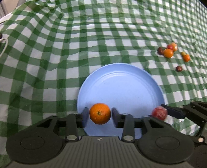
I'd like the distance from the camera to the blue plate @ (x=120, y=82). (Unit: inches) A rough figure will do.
approx. 9in

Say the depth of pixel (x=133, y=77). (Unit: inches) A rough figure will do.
approx. 9in

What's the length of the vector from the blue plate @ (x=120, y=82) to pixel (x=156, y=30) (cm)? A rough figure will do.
approx. 37cm

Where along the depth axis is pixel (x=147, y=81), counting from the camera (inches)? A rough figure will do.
approx. 9in

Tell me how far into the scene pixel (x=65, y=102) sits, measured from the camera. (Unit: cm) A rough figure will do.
approx. 20cm

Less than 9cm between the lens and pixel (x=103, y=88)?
no

